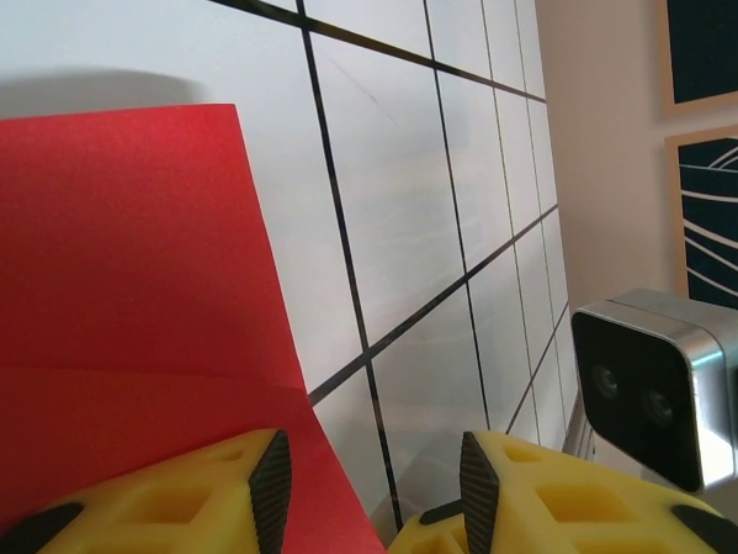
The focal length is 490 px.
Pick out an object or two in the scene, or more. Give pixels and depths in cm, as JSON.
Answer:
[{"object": "paper", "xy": [112, 259], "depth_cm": 7.7}]

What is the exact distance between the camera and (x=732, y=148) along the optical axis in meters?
0.469

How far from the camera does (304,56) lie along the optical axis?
0.446 ft

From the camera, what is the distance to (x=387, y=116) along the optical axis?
0.177 meters

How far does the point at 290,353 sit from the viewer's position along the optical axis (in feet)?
0.363

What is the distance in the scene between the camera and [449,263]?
220 millimetres

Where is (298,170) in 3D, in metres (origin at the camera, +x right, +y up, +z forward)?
(-0.019, 0.028, 0.131)

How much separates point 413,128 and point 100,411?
0.157 metres

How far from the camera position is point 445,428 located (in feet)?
0.669

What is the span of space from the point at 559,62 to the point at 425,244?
417mm

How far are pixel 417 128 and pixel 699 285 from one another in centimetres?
45.6

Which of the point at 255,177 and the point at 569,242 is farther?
the point at 569,242

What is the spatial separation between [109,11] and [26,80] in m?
0.022

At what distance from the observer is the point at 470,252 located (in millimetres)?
245

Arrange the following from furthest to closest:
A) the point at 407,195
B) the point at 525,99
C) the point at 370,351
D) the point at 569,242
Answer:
the point at 569,242
the point at 525,99
the point at 407,195
the point at 370,351

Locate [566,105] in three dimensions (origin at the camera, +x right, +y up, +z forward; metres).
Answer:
(0.211, 0.183, 0.517)

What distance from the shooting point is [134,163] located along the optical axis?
3.18 inches

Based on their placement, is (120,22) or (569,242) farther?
(569,242)
